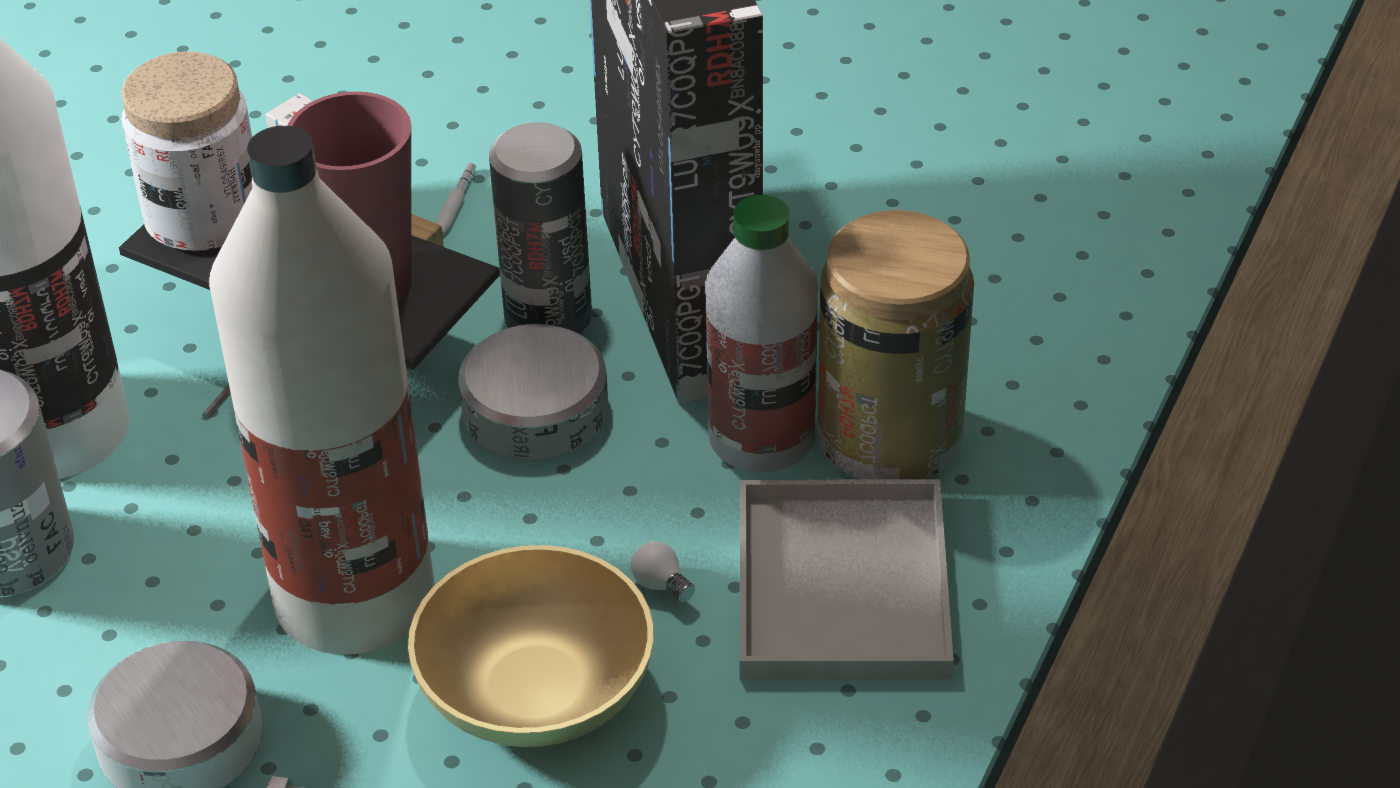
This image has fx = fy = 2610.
Could you estimate how far the bowl at (531, 645) is from the camera? Round it. Write numbers in words. five feet
Looking at this photo, what's the depth of the jar at (188, 148)? Round it. Write numbers in words. five feet
does the bulb at (660, 570) sit further than 7 feet away from the lens
Return a boolean. false
Judging by depth only, is the surface at (1333, 660) nearer to the viewer than the surface at (469, 521)? Return a boolean. true
The surface at (1007, 649) nearer to the lens than the surface at (1398, 40)? Return a boolean. true
What's the depth to the surface at (110, 282)? Round it. Write numbers in words. five feet
what depth is the surface at (1238, 111) at
Round it. Write numbers in words. six feet
